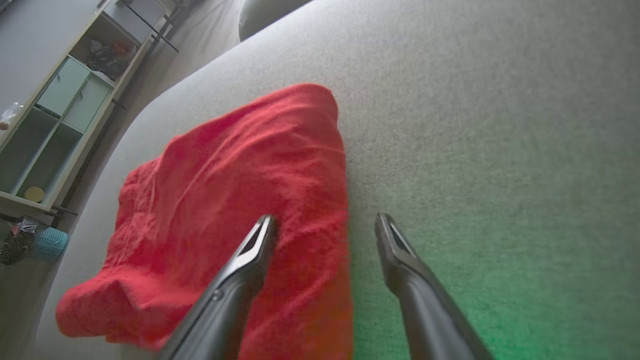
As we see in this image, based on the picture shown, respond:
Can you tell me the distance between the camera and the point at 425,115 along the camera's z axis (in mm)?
115

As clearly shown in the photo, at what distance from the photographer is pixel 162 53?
2.104 m

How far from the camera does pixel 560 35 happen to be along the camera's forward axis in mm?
97

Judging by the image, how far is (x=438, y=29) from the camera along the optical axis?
130 millimetres

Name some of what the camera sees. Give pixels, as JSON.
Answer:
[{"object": "garment", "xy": [225, 210]}]

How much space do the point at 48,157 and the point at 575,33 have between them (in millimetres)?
2455

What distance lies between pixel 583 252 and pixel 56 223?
2.421 m

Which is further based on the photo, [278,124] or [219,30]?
[219,30]

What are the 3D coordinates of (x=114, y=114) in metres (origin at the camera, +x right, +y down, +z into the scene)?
(-1.665, -0.691, 1.934)

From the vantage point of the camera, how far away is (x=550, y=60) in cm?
9.5

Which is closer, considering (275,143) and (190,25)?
(275,143)

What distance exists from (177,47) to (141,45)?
1.258 feet

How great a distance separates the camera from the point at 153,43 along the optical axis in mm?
2405

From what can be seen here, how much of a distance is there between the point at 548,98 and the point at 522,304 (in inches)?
3.03

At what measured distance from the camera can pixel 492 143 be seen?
0.314 ft

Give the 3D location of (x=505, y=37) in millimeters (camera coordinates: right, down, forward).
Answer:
(85, -75, 109)

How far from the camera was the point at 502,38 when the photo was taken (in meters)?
0.109

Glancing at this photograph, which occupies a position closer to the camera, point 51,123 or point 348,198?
point 348,198
